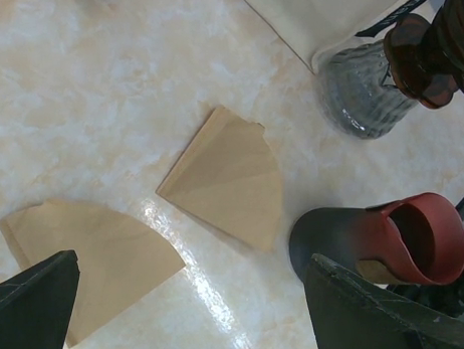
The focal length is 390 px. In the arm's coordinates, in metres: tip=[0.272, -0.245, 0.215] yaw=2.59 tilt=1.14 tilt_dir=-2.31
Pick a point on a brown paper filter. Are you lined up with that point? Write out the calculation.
Brown paper filter: at (126, 258)
Spot straight below the gripper: (106, 288)
Gap right in the image ≈ 0.014 m
Gap up in the image ≈ 0.024 m
Image right, in the arm's axes = (cos(yaw), sin(yaw)) = (cos(2.59), sin(2.59)) = (-0.852, 0.524)
Image up, in the arm's axes = (-sin(yaw), cos(yaw)) = (-0.524, -0.852)
Move = gap right × image right + gap up × image up = 0.014 × (-0.852, 0.524) + 0.024 × (-0.524, -0.852) = (-0.025, -0.013) m
Target = tip + move = (0.272, -0.245) + (-0.025, -0.013) = (0.247, -0.258) m
Length of the move = √((-0.025)² + (-0.013)²) = 0.028 m
Lined up (within 0.02 m)? 0.028 ≥ 0.02, so no
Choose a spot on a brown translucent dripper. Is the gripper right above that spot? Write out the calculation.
Brown translucent dripper: at (432, 57)
Spot straight below the gripper: (106, 288)
Gap right in the image ≈ 0.263 m
Gap up in the image ≈ 0.202 m
Image right, in the arm's axes = (cos(yaw), sin(yaw)) = (cos(2.59), sin(2.59)) = (-0.852, 0.524)
Image up, in the arm's axes = (-sin(yaw), cos(yaw)) = (-0.524, -0.852)
Move = gap right × image right + gap up × image up = 0.263 × (-0.852, 0.524) + 0.202 × (-0.524, -0.852) = (-0.330, -0.034) m
Target = tip + move = (0.272, -0.245) + (-0.330, -0.034) = (-0.058, -0.279) m
Length of the move = √((-0.330)² + (-0.034)²) = 0.332 m
Lined up (within 0.02 m)? 0.332 ≥ 0.02, so no
